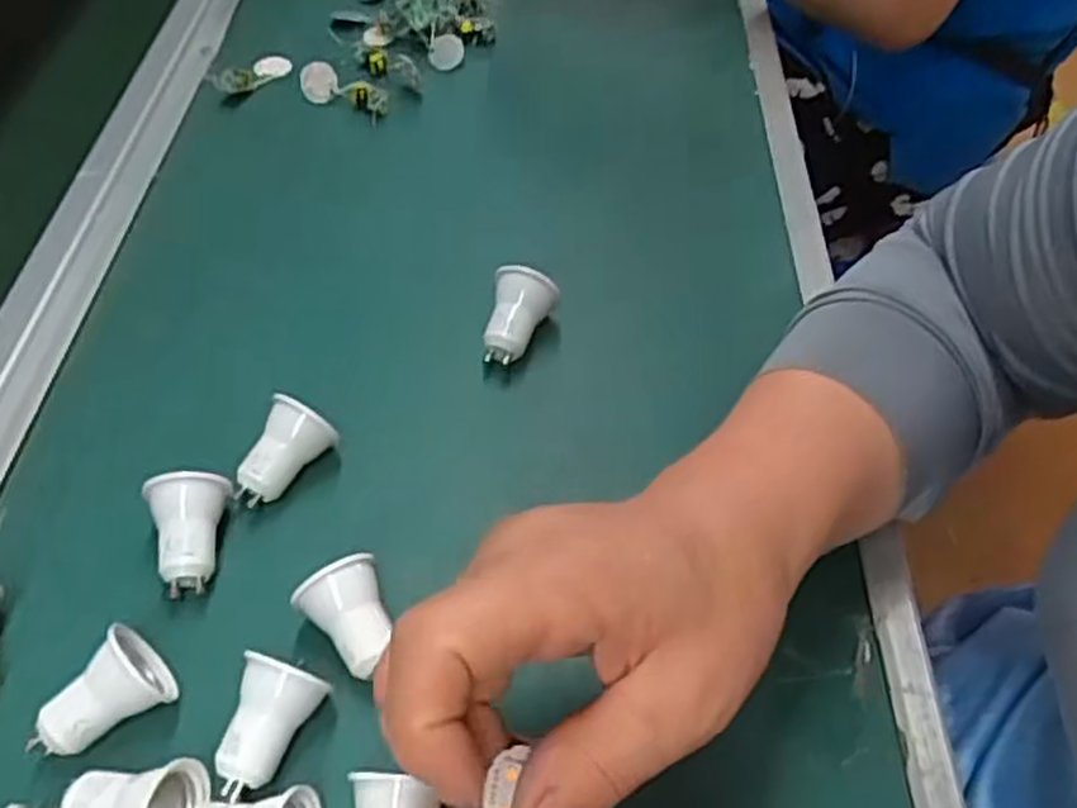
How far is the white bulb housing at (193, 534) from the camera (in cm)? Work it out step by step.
Opposite edges: (178, 470), (178, 598)
Actual size ≈ 5.1 cm
Size in pixels = 598 - 470 = 128 px
Focal length ≈ 900 px
Distance from the camera = focal length · actual size / size in pixels = 900 · 5.1 / 128 = 35.9 cm
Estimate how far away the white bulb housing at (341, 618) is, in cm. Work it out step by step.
Opposite edges: (295, 589), (371, 679)
Actual size ≈ 4.4 cm
Size in pixels = √((371 - 295)² + (679 - 589)²) = 118 px
Distance from the camera = focal length · actual size / size in pixels = 900 · 4.4 / 118 = 33.6 cm
